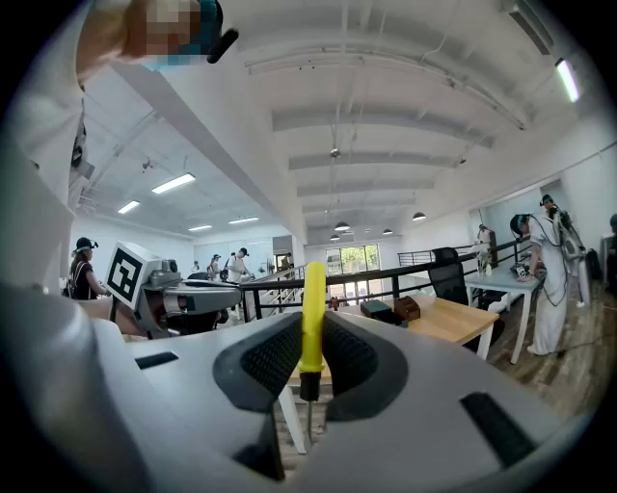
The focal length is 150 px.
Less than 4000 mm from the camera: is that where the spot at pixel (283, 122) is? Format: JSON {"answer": true}
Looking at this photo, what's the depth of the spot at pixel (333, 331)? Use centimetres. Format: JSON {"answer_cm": 9.4}
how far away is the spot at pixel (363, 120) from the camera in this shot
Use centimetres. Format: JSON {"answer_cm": 213.3}
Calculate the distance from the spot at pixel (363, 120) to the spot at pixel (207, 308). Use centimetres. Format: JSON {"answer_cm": 323.8}
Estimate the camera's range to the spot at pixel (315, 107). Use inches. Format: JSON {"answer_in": 79.9}
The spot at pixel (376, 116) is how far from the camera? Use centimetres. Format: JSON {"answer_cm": 209.1}
